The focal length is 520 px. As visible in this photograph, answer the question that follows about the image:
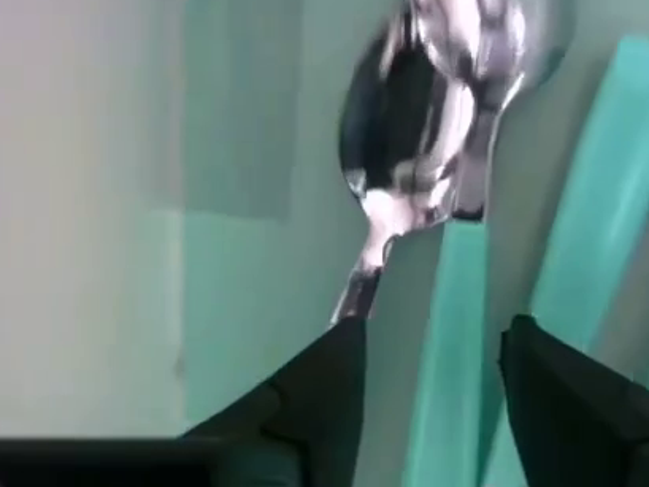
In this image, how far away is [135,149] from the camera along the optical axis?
0.155 meters

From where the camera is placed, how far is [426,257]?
0.125 metres

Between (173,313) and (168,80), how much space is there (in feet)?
0.216

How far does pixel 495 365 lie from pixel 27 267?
146mm

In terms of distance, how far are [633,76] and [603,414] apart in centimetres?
7.5

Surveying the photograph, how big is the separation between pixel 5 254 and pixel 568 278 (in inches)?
6.62

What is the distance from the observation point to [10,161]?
0.170 metres

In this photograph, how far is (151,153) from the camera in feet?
0.503

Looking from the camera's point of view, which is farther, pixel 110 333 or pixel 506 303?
pixel 110 333

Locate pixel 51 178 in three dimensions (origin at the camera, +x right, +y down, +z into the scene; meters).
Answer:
(-0.082, -0.020, 0.166)

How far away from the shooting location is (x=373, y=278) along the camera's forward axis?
0.417 feet

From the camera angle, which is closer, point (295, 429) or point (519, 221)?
point (295, 429)

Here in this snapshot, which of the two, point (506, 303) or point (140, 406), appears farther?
point (140, 406)

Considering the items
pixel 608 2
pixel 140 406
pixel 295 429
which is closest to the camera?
pixel 295 429

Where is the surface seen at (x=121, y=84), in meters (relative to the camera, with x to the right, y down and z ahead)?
(-0.057, -0.045, 0.154)

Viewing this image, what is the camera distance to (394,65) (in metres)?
0.114

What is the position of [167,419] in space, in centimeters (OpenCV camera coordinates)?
(-4.6, 5.2, 15.8)

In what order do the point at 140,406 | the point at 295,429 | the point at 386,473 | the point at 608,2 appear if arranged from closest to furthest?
the point at 295,429 → the point at 608,2 → the point at 386,473 → the point at 140,406

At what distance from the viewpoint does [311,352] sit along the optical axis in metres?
0.085

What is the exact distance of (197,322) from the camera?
0.153 m

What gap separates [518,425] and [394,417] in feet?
0.167

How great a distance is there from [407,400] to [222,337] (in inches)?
2.17

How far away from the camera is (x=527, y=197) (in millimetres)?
116
